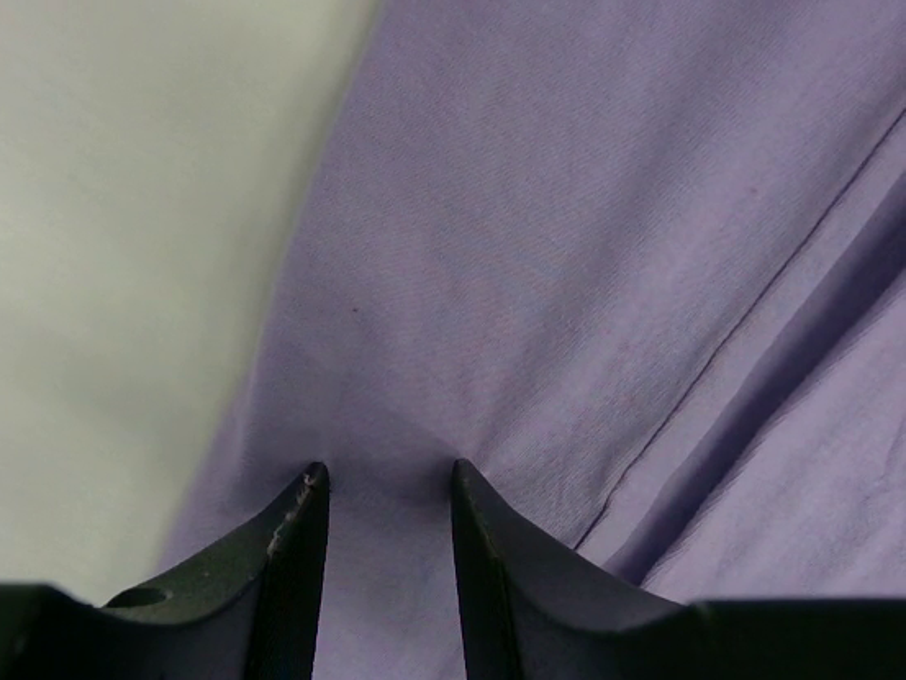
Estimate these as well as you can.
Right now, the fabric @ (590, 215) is 7.2 centimetres from the gripper tips.
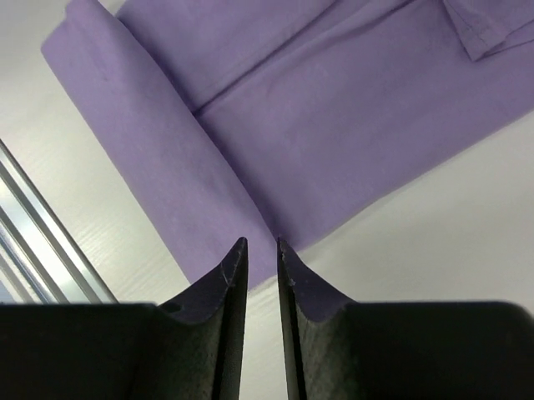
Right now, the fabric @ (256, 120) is 12.5 centimetres from the gripper tips.
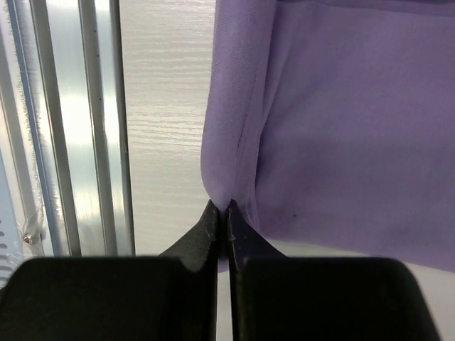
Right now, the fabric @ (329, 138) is 7.1 centimetres from the gripper tips.
